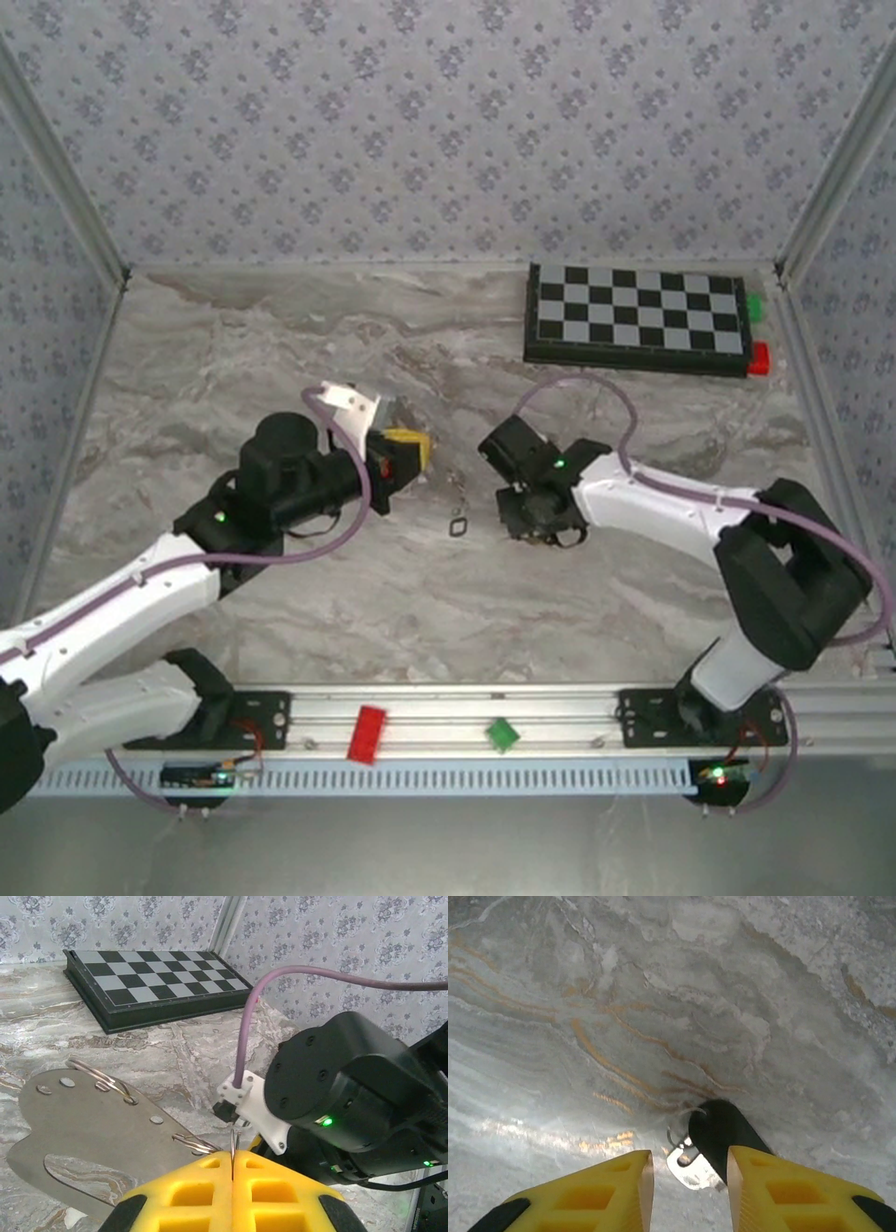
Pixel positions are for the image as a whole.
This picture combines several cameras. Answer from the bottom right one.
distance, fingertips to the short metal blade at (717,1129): 3.4 cm
